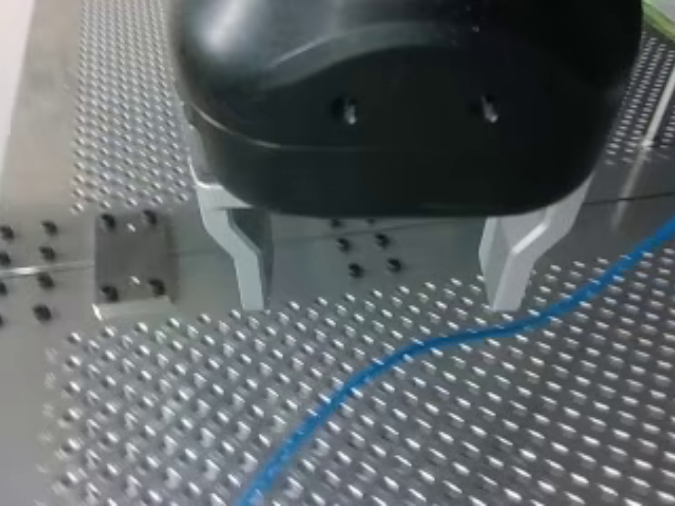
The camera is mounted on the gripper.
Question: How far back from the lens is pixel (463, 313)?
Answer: Depth: 440 mm.

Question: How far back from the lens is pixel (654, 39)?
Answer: Depth: 847 mm.

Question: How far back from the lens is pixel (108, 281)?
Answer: Depth: 432 mm.

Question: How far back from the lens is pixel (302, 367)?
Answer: Depth: 393 mm.

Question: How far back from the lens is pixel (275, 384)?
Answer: Depth: 381 mm.

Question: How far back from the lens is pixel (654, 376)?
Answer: Depth: 404 mm.

